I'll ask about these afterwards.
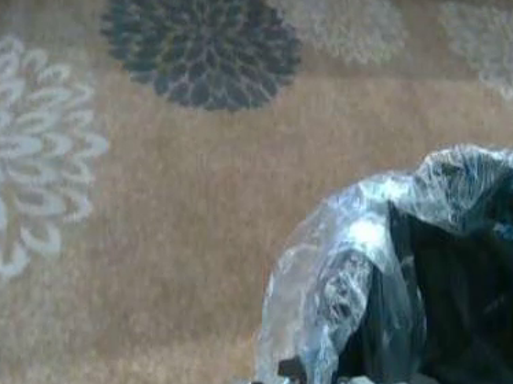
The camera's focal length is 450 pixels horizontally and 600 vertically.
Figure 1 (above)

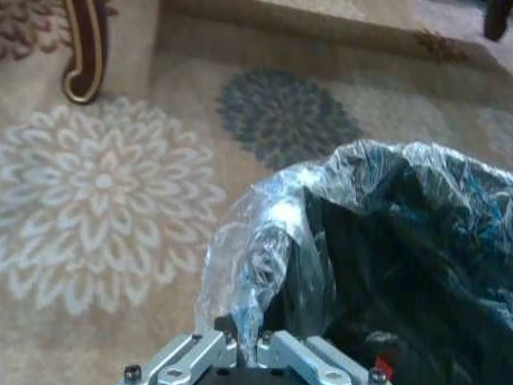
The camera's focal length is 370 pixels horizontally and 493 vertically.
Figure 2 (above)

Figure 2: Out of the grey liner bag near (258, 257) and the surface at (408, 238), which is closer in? The grey liner bag near (258, 257)
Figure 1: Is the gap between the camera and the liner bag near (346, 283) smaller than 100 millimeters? No
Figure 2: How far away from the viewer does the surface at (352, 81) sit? 1104 millimeters
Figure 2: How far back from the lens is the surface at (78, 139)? 691 millimeters
